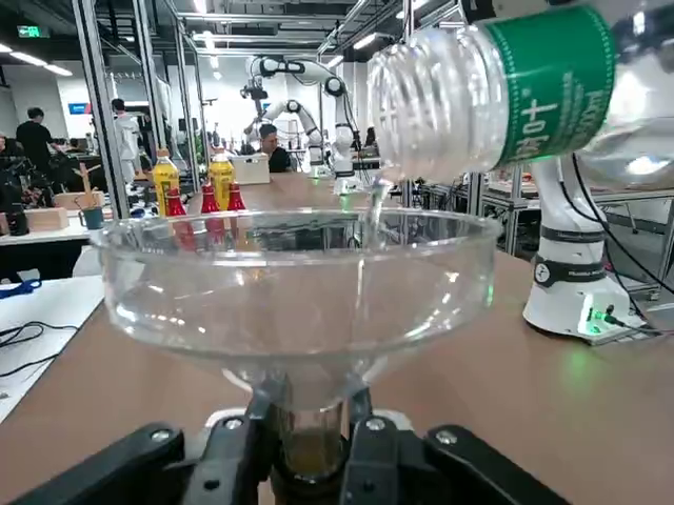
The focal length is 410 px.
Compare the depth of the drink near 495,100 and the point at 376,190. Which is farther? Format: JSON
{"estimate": "point at 376,190"}

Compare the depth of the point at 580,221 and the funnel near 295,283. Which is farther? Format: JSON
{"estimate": "point at 580,221"}

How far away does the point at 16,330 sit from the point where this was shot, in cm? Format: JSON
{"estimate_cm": 88.6}

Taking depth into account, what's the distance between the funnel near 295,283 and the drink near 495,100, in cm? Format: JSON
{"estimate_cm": 13.4}

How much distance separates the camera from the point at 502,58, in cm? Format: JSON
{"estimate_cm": 16.8}

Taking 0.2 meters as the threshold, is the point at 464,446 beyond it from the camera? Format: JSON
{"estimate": false}

